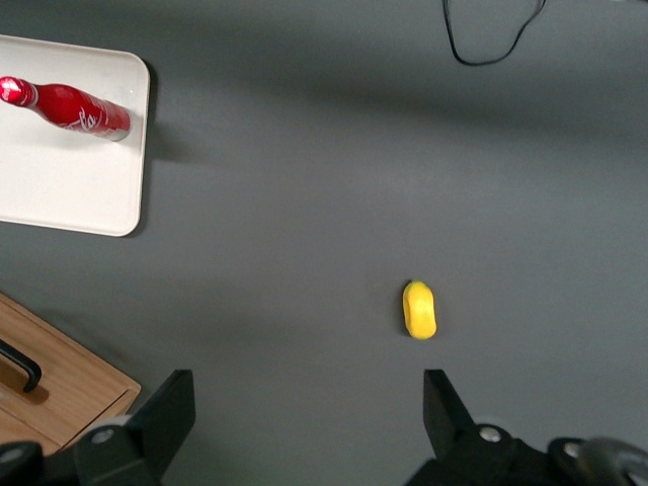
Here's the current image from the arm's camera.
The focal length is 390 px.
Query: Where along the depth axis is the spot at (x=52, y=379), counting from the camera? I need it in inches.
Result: 20.5 in
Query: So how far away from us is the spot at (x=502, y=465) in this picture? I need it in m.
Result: 0.084 m
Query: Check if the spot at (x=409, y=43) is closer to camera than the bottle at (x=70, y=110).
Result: No
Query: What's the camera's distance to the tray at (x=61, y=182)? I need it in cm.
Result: 57.9 cm
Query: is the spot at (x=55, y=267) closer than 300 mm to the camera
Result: No
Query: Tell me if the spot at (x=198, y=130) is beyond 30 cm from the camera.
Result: Yes
